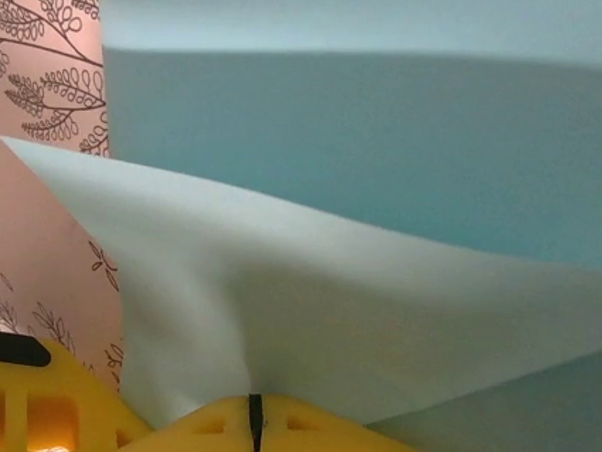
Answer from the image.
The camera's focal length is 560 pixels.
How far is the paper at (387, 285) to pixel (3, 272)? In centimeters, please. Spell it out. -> ten centimetres
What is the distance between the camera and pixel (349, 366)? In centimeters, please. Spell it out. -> eight centimetres
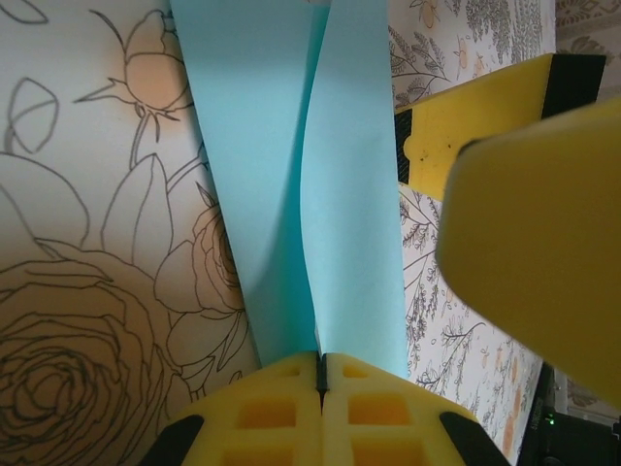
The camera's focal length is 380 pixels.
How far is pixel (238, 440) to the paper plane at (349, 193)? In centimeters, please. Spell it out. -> seven centimetres
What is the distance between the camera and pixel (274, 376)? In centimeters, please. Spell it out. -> eight centimetres
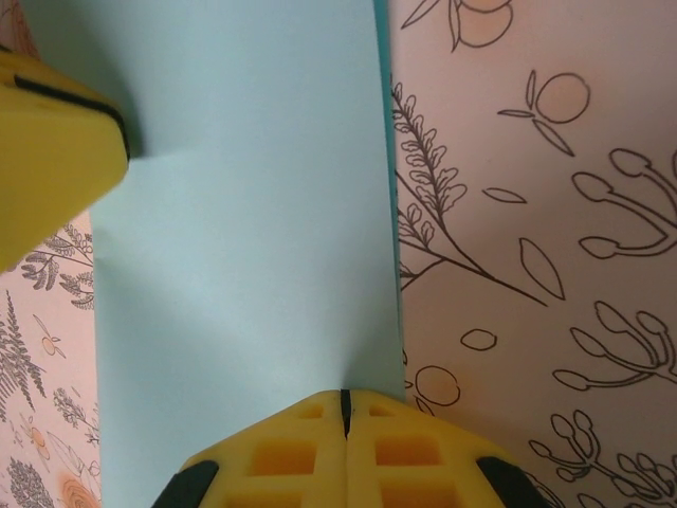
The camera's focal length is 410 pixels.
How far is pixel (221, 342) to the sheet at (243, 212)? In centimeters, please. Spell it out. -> four centimetres
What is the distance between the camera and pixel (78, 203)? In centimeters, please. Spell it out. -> nine centimetres
